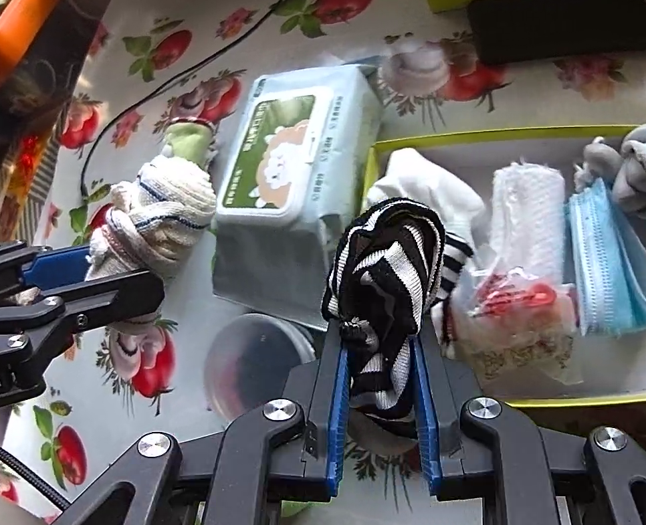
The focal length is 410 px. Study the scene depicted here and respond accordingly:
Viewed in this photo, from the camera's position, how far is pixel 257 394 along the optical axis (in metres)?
0.214

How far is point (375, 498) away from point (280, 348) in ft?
0.382

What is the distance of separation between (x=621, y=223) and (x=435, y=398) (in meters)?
0.165

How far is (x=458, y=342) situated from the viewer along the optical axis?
192 millimetres

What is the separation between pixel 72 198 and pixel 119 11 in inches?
10.98

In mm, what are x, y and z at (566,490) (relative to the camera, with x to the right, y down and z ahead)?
(47, 48, 63)

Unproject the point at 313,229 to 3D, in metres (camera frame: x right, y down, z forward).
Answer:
(-0.005, -0.018, 0.225)

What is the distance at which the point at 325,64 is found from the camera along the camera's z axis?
340 mm

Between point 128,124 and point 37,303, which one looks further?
point 128,124

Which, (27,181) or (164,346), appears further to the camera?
(27,181)

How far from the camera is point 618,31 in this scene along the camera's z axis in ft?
0.719

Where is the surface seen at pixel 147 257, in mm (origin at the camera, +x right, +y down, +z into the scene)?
(-72, -1, 158)

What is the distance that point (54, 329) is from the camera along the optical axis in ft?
0.399

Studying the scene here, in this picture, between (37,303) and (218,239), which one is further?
(218,239)

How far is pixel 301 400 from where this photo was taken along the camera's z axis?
0.090 meters

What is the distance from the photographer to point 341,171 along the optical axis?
0.772ft

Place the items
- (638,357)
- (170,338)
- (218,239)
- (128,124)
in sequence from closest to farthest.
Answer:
(638,357), (218,239), (170,338), (128,124)

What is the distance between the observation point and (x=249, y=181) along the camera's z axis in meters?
0.244

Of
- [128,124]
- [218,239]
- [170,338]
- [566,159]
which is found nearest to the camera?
[566,159]

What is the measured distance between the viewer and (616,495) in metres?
0.049

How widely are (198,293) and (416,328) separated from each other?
25.6 cm

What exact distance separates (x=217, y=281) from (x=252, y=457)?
0.716ft

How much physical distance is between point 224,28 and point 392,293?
459 millimetres
